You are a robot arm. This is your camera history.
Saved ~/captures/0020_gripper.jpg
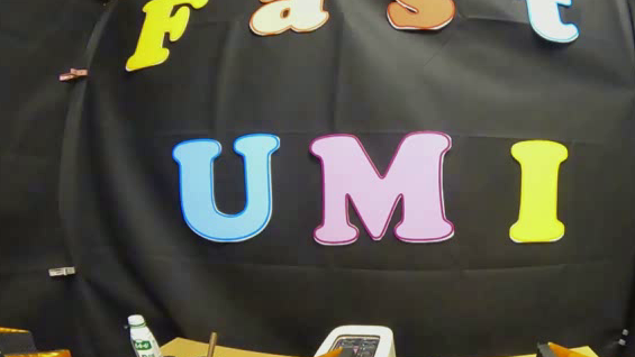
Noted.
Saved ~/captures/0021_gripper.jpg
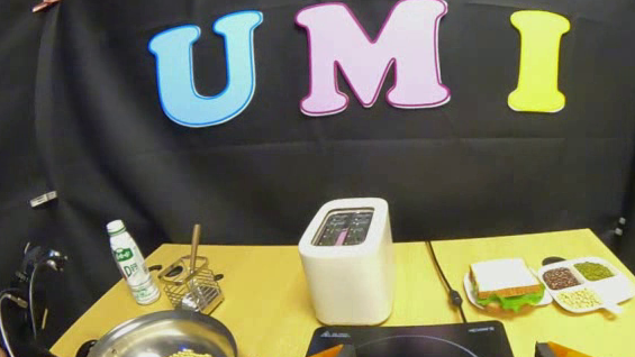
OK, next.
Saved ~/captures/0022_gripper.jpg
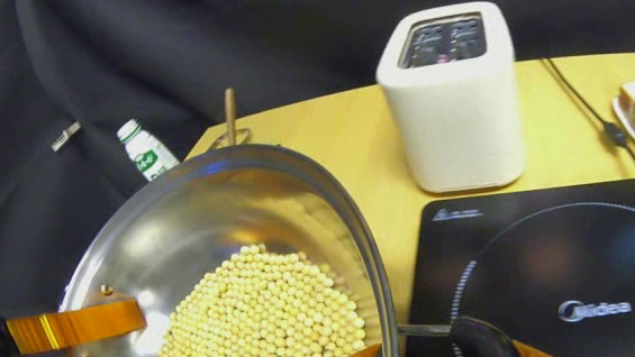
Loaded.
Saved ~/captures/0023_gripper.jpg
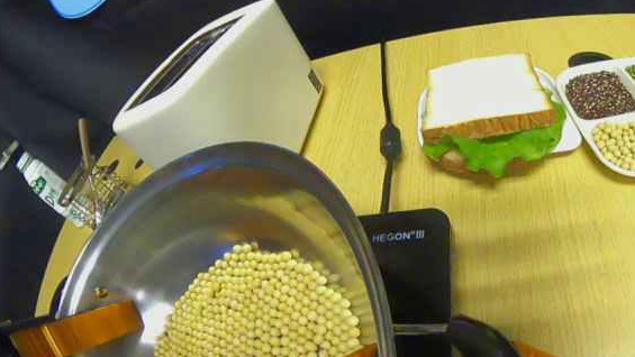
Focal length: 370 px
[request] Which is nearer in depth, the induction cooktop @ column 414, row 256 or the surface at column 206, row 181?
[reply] The induction cooktop @ column 414, row 256.
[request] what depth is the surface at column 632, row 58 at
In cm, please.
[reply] 25.3cm.
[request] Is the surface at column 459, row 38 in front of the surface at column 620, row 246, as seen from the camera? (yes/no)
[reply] No.
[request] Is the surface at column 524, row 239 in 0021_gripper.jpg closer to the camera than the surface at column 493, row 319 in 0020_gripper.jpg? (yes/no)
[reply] Yes.
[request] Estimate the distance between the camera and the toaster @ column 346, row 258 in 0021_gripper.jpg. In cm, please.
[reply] 52.8cm.
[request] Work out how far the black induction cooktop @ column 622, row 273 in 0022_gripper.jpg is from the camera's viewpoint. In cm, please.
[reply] 18.2cm.
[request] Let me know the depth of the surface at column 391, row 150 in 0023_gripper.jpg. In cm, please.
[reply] 32.5cm.
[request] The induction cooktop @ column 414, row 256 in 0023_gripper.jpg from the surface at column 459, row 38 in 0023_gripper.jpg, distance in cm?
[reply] 39.0cm.
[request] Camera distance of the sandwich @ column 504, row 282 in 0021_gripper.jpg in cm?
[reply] 52.9cm.
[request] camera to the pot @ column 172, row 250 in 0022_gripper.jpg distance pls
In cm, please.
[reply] 26.8cm.
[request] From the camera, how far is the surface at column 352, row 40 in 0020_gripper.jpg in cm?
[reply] 104.7cm.
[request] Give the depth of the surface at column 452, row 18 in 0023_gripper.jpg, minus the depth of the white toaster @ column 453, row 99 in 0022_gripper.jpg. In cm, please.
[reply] 29.7cm.
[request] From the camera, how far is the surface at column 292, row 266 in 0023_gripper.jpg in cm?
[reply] 23.7cm.
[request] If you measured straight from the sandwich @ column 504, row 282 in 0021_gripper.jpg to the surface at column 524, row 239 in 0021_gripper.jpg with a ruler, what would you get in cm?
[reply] 28.2cm.
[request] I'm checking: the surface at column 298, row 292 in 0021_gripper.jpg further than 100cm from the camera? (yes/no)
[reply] No.
